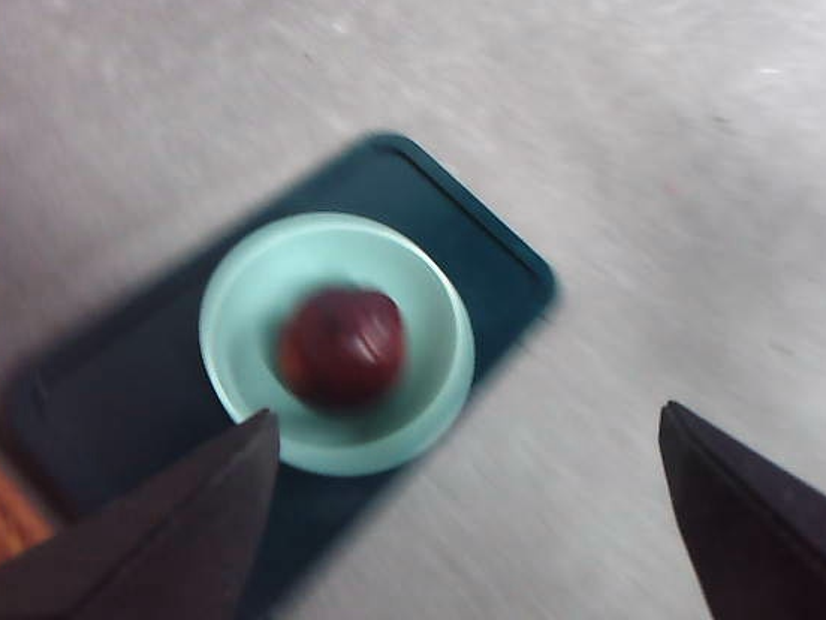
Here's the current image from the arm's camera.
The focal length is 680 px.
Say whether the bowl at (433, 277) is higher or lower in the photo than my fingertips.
higher
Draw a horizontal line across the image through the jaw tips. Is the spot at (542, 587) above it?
no
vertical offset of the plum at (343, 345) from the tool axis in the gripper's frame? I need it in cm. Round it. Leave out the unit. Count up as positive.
-8
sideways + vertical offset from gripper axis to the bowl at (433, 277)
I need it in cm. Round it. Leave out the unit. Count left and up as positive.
2, -6
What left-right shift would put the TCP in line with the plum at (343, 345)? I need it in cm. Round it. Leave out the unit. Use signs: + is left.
6
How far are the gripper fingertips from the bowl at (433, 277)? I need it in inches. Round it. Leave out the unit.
9
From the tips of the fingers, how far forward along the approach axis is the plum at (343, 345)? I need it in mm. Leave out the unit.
180
